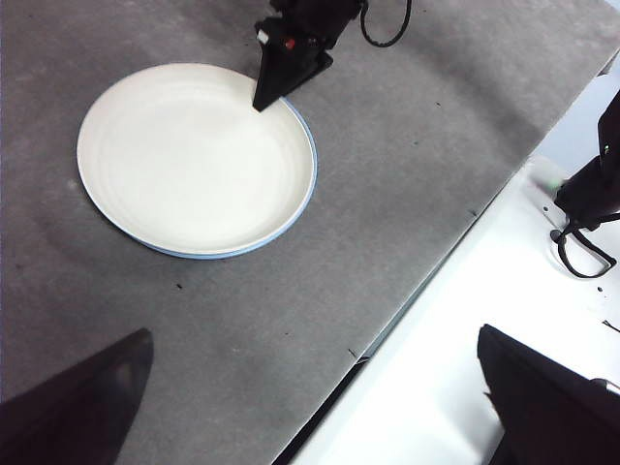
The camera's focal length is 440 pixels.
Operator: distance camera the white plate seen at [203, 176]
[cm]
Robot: 42.4 cm
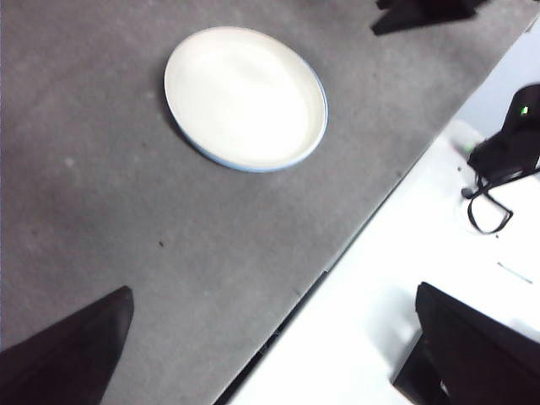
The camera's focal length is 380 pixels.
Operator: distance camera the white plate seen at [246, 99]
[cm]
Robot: 49.5 cm
